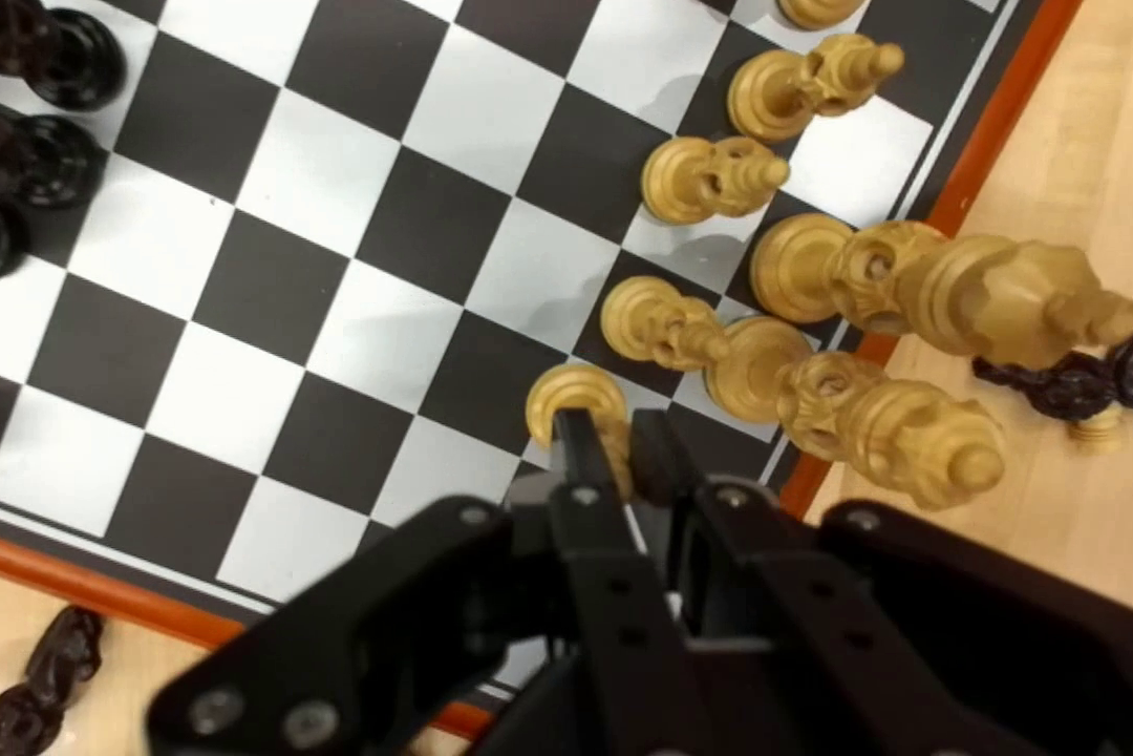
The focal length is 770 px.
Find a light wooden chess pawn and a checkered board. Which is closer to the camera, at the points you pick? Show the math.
Light wooden chess pawn: at (708, 180), depth ≈ 21.0 cm
Checkered board: at (237, 376), depth ≈ 25.1 cm
Comparison: 21.0 < 25.1
Closer: light wooden chess pawn
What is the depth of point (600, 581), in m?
0.10
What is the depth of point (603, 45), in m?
0.24
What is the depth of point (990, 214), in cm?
28.7
